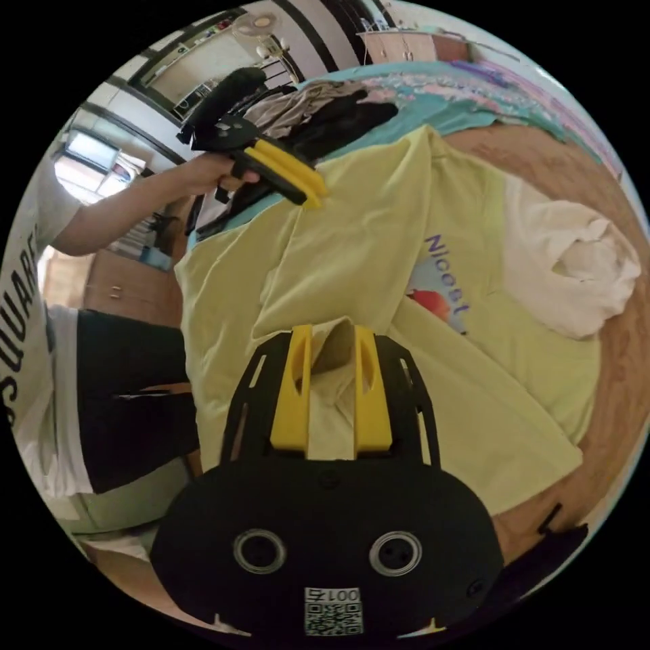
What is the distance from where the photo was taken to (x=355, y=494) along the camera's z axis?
0.134 ft
